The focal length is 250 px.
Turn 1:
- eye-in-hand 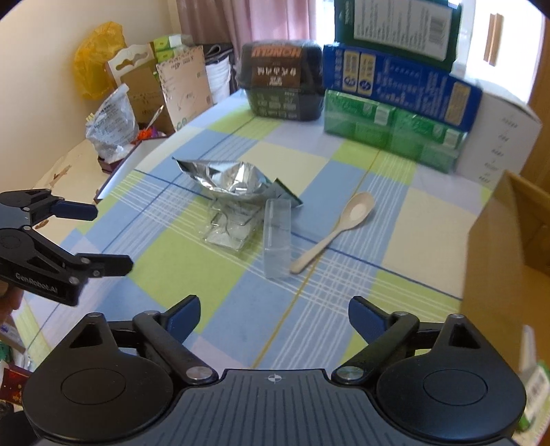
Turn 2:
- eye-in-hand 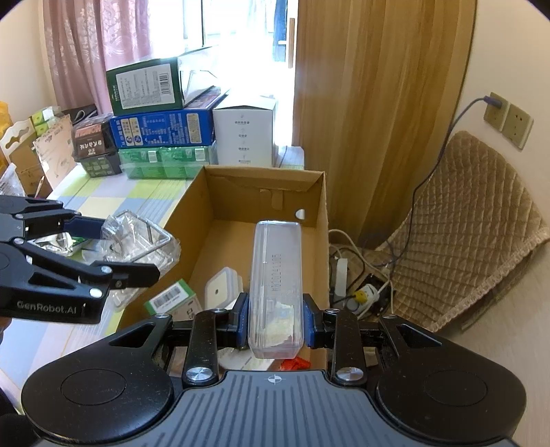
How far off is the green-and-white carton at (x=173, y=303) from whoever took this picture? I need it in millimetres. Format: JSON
{"estimate_mm": 265}
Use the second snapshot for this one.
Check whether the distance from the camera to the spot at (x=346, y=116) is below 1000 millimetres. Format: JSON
{"estimate": true}
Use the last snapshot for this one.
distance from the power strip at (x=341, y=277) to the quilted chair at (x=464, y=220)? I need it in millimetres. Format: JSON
{"estimate_mm": 387}
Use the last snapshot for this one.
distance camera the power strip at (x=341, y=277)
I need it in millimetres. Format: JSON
{"estimate_mm": 735}
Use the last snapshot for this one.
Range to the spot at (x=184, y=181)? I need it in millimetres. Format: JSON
{"estimate_mm": 622}
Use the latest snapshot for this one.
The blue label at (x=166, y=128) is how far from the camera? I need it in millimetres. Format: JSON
{"estimate_mm": 529}
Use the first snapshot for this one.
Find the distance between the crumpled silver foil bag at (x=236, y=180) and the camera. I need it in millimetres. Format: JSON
{"estimate_mm": 340}
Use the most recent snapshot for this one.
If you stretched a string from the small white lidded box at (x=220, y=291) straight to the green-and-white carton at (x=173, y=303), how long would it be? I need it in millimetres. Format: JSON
{"estimate_mm": 102}
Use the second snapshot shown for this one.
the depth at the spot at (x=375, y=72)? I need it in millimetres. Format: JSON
{"estimate_mm": 537}
